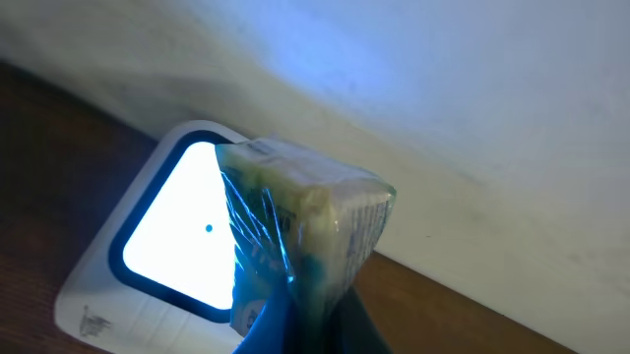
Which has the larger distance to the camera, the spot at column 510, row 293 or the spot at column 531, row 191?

The spot at column 510, row 293

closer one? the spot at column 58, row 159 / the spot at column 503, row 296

The spot at column 58, row 159

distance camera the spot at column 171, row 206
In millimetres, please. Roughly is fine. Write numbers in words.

One hundred sixty-four millimetres

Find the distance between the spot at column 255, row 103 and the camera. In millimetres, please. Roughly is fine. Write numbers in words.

Two hundred eighteen millimetres

